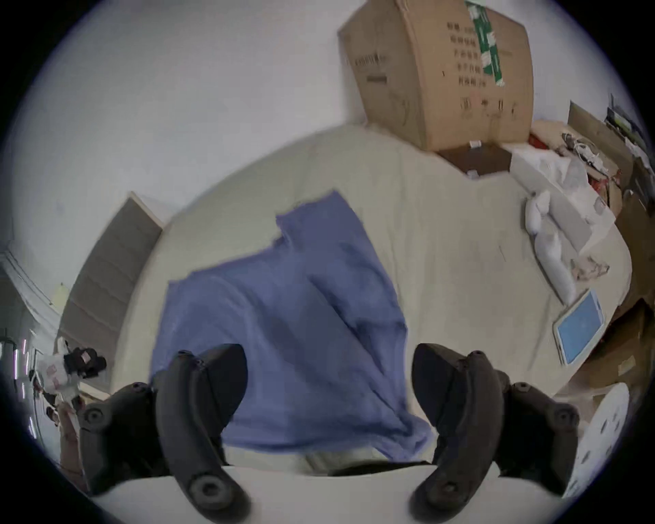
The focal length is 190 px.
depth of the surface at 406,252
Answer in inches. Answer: approx. 11.8 inches
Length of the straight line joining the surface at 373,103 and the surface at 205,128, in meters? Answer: approx. 0.845 meters
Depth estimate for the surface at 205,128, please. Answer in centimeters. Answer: approx. 72.2 centimeters
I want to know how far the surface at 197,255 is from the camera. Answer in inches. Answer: approx. 21.4 inches
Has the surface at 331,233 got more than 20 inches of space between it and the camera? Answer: no
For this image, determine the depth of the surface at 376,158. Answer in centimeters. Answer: approx. 50.7 centimeters
